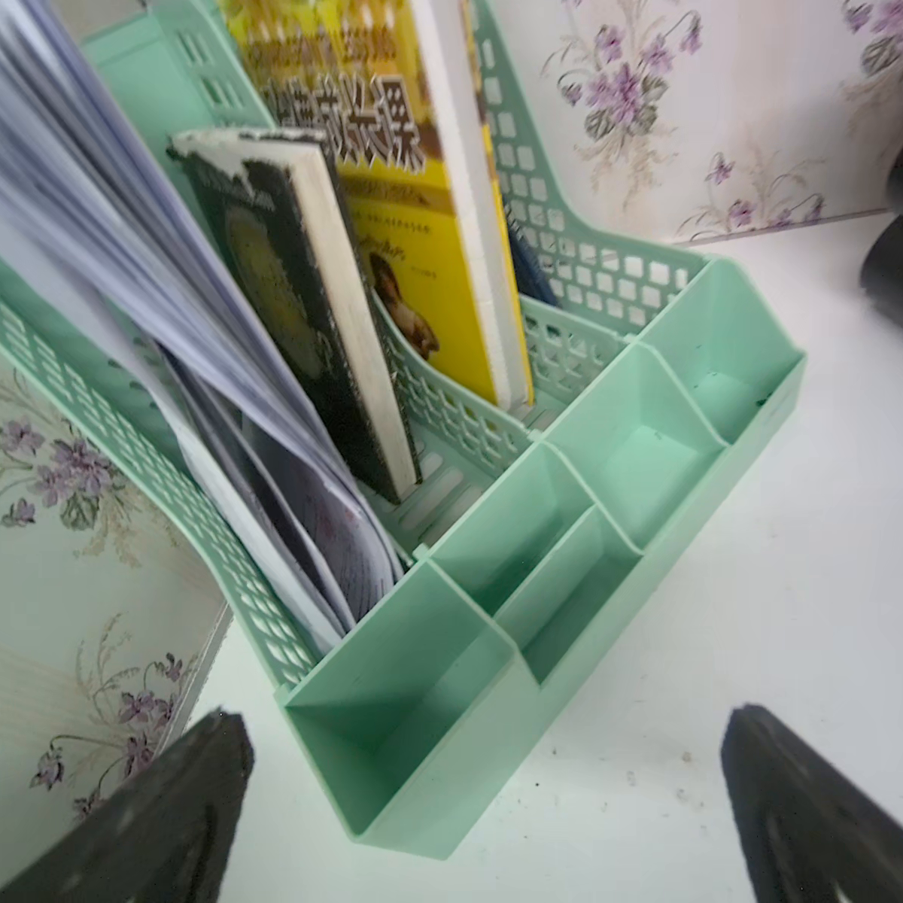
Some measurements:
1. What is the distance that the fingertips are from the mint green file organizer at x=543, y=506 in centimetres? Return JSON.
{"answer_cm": 18.2}
